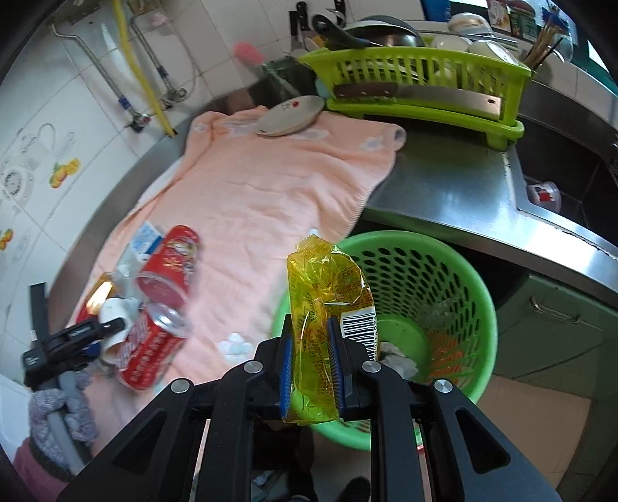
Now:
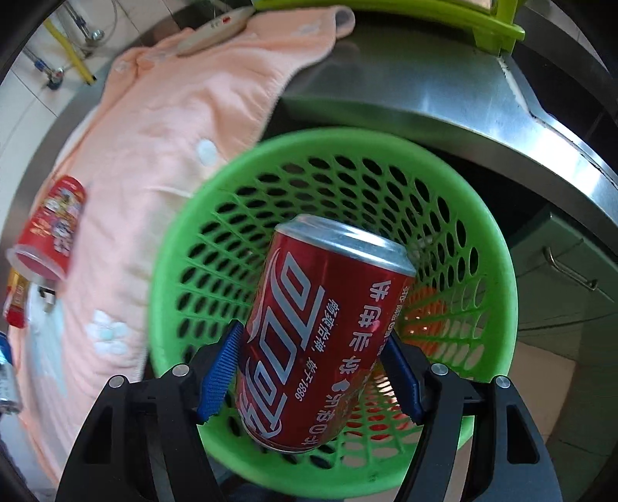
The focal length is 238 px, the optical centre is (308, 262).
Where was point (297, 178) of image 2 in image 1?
[369, 259]
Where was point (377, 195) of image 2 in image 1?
[417, 271]
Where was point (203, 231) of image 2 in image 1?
hidden
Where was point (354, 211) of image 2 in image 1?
[401, 280]
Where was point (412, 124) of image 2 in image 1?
[440, 231]
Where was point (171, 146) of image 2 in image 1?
[292, 230]
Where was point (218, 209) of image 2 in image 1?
hidden
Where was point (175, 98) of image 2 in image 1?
[280, 186]
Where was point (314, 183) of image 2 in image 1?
[379, 263]
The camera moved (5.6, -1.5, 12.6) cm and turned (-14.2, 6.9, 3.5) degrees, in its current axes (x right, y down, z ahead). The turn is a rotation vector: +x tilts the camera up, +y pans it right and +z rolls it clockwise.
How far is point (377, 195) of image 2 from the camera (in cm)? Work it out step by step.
In image 1: (417, 271)
Lens distortion: too large to triangulate
Depth by eye ~ 21.4 cm
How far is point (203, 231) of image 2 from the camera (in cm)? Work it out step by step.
In image 1: hidden, so can't triangulate
Depth by eye ~ 19.6 cm
